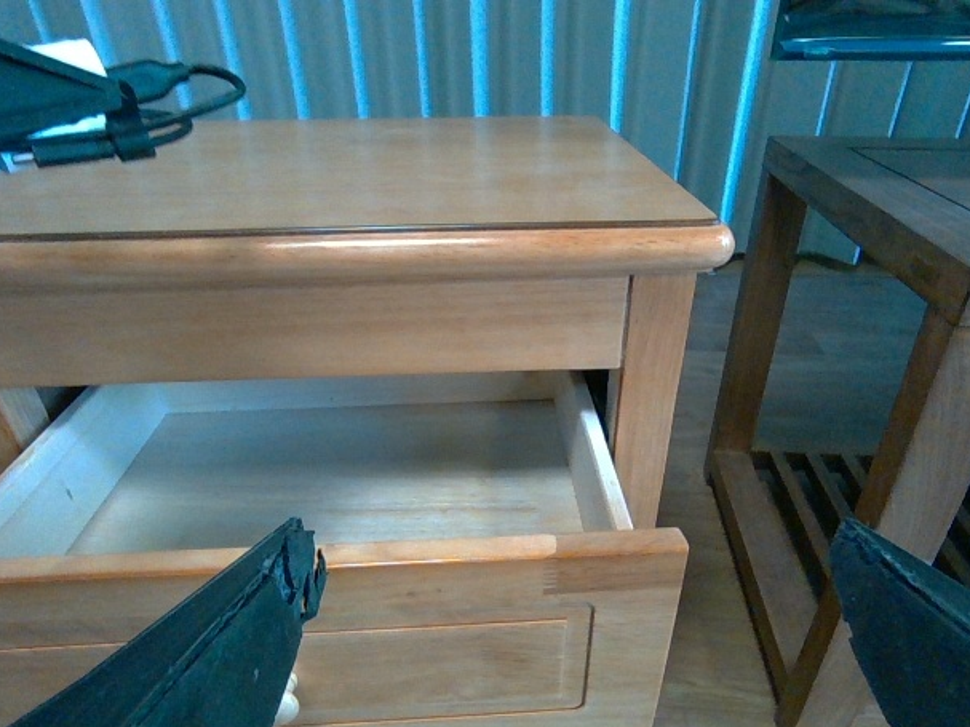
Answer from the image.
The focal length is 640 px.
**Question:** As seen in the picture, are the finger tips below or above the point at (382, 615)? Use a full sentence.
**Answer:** The finger tips appear above the point at (382, 615) in the picture.

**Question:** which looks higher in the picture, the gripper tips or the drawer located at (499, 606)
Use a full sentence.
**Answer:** In the picture, the gripper tips appear higher than the drawer located at (499, 606).

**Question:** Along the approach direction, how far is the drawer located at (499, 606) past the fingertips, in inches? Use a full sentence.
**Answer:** In the pointing direction, the distance still to close between the jaws and the drawer located at (499, 606) is 4.8 in.

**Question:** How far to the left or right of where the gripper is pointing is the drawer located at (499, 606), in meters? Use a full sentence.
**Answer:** The left/right displacement of the drawer located at (499, 606) relative to the tool tip is 0.011 m to the left.

